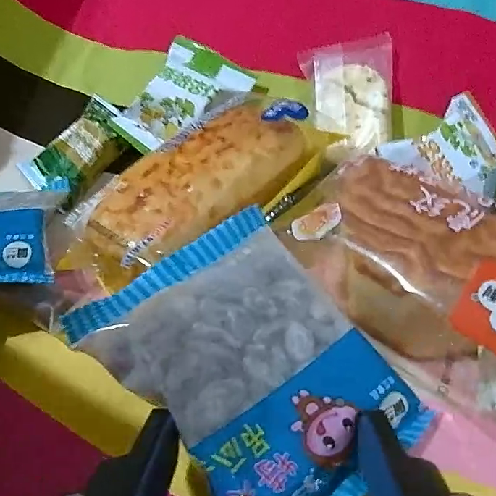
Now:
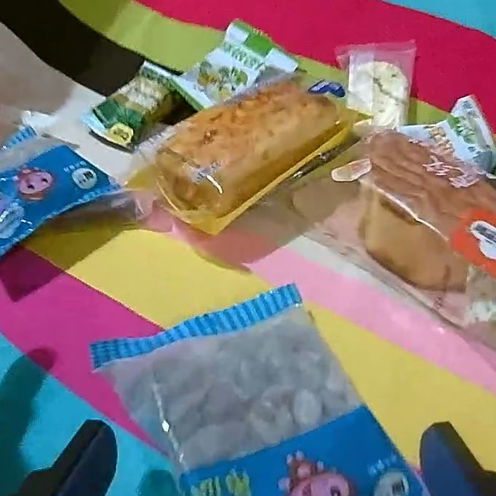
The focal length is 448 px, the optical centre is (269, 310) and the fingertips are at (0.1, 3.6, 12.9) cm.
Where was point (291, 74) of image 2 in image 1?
[245, 96]
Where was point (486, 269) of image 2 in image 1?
out of view
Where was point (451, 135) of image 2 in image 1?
[447, 149]
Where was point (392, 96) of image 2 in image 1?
[370, 106]
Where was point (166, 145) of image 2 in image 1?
[93, 217]
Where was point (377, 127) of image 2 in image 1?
[354, 150]
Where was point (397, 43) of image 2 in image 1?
[370, 38]
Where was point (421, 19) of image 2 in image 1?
[395, 6]
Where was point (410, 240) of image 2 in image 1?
[400, 312]
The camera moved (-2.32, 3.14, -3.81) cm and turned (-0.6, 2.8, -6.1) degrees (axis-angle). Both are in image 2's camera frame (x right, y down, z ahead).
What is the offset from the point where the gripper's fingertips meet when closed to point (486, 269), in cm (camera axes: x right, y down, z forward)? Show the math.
In image 1: out of view, so can't triangulate
Estimated depth ≈ 15.1 cm
Right of the camera ≈ 8.0 cm
Down from the camera ≈ -1.5 cm
Offset = (right, down, depth) − fingertips = (8.0, -1.5, 15.1) − (0.1, 3.6, 12.9) = (7.9, -5.1, 2.2) cm
Would closing now pinch that exact spot? no
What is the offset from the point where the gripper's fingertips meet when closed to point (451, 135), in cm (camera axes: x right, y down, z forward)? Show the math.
In image 1: (447, 149)
Lens distortion: too large to triangulate
Estimated depth ≈ 21.3 cm
Right of the camera ≈ 9.8 cm
Down from the camera ≈ -9.4 cm
Offset = (right, down, depth) − fingertips = (9.8, -9.4, 21.3) − (0.1, 3.6, 12.9) = (9.7, -13.0, 8.4) cm
Would closing now pinch that exact spot? no
